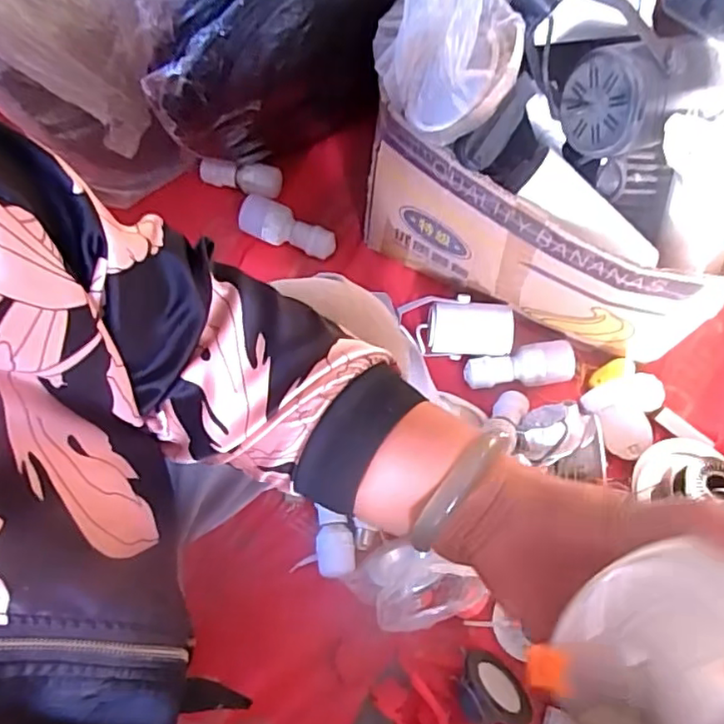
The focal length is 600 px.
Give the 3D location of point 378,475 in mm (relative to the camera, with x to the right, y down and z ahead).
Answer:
(8, 57, 292)

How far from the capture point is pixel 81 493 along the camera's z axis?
0.867ft

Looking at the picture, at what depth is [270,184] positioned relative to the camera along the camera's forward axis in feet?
3.183

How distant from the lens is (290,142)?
97.2 cm

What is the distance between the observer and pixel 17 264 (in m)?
0.206

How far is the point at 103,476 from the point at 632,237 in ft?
2.056

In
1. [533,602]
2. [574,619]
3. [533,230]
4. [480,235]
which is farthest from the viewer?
[480,235]

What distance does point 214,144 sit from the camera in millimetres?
797

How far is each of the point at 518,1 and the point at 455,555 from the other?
1.828ft

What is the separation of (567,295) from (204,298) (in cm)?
54.3

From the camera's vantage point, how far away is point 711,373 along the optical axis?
2.802ft

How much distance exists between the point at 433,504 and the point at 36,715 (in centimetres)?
18.8

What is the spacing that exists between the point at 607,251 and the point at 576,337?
0.227m

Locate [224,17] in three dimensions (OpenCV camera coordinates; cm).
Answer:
(-13.7, -33.6, 62.9)

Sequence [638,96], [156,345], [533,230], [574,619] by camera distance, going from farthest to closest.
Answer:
[533,230] > [638,96] > [156,345] > [574,619]

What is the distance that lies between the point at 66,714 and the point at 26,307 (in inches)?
6.39

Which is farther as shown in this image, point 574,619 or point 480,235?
point 480,235

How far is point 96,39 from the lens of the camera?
2.545ft

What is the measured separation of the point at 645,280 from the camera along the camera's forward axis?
63.8 centimetres

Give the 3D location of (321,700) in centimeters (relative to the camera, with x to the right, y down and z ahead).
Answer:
(-5.1, 42.8, 71.8)

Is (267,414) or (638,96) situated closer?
(267,414)

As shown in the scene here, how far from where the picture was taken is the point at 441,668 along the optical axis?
72.5cm
